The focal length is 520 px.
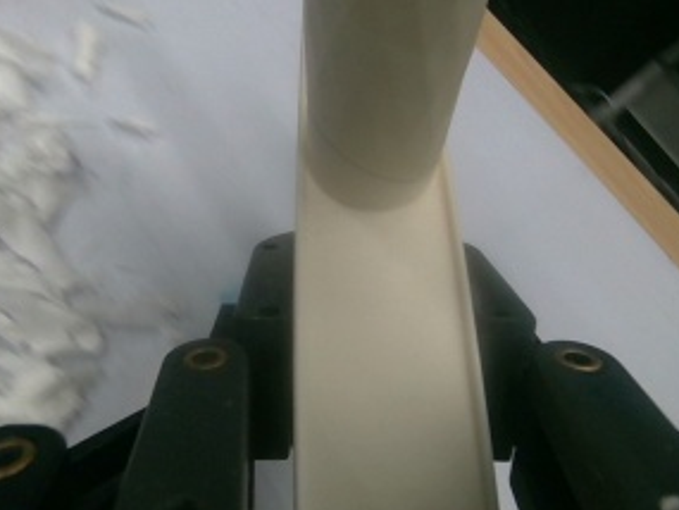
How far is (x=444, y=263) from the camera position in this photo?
0.285 ft

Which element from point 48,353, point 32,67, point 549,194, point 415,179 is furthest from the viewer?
point 549,194

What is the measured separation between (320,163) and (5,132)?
15.7 centimetres

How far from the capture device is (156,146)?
214 mm

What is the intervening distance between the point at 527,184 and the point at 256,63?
0.563ft

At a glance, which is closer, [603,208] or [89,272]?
[89,272]

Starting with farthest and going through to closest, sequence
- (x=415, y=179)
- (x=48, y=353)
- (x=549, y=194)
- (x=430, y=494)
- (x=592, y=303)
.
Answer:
(x=549, y=194) → (x=592, y=303) → (x=48, y=353) → (x=415, y=179) → (x=430, y=494)

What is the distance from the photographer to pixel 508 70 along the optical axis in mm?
394

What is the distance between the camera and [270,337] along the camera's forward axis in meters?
0.080

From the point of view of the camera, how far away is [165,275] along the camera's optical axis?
0.619ft

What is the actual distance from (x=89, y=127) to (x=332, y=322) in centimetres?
17.1

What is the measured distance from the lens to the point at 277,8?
29.7cm

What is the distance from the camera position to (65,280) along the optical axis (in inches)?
6.76

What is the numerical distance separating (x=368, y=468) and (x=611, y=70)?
1.659m

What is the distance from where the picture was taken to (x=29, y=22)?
21.8 cm

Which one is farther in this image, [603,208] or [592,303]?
[603,208]

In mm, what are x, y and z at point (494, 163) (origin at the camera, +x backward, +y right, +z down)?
(-311, 91, -54)

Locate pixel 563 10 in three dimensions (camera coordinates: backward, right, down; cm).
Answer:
(-151.3, 64.2, -70.2)

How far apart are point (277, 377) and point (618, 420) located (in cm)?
4.6

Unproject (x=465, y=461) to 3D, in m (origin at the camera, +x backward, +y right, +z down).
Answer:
(-0.070, 0.017, 0.028)

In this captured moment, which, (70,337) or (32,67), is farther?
(32,67)

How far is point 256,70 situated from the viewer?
0.263m

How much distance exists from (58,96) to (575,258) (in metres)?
0.272
